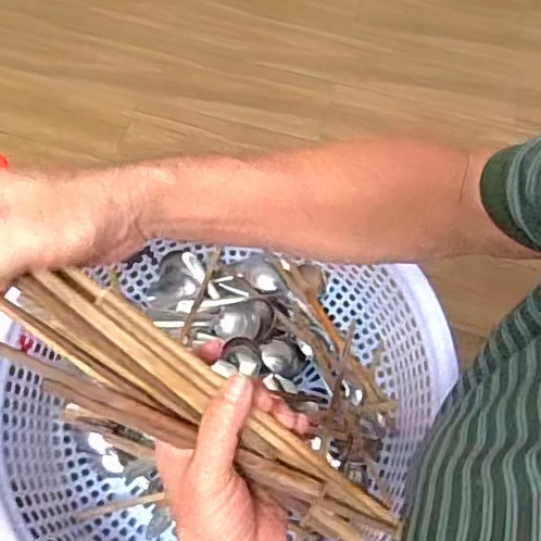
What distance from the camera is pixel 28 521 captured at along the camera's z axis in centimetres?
58.4

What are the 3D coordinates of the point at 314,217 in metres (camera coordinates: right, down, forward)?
(0.029, -0.035, 0.412)

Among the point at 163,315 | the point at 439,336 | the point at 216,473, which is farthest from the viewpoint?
the point at 163,315

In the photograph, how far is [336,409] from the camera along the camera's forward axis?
70.2 cm

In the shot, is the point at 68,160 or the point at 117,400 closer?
the point at 117,400

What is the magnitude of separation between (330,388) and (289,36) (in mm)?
1233

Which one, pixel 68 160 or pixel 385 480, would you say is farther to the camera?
pixel 68 160

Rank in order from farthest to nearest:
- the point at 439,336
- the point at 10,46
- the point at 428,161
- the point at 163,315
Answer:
1. the point at 10,46
2. the point at 163,315
3. the point at 439,336
4. the point at 428,161

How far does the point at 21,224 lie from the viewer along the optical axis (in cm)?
35.5

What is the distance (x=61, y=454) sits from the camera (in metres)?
0.69

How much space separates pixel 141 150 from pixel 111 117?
0.350 ft

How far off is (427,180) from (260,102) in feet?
4.16

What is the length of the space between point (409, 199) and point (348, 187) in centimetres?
4.2

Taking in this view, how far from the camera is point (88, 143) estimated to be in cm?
152.5

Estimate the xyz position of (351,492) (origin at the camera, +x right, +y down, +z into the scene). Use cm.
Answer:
(5.2, 14.1, 41.6)

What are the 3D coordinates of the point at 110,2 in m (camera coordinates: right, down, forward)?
(-0.441, -0.736, 1.706)

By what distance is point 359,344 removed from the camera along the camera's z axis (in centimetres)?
74.2

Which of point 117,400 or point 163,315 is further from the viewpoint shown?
point 163,315

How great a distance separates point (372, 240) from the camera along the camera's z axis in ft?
1.40

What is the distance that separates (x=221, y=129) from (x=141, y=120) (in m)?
0.19

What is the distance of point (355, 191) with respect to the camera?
0.41m

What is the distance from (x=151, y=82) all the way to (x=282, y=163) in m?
1.32

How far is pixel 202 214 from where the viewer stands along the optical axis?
0.40m
